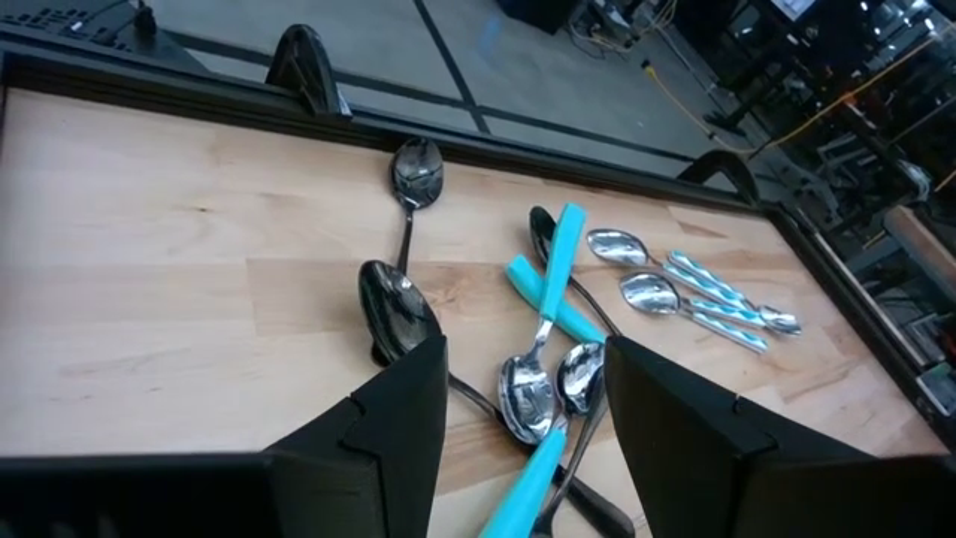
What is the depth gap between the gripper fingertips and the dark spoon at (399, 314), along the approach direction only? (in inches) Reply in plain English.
The approach depth from the fingertips to the dark spoon at (399, 314) is about 4.6 inches.
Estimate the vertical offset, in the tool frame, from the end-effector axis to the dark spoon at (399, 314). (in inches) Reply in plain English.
The TCP, moving up or down in the tool frame to center on the dark spoon at (399, 314), needs to go 1.7 inches down.
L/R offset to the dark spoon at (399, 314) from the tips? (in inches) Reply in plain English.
Compared with the fingertips, the dark spoon at (399, 314) sits off to the side by 2.0 inches to the left.
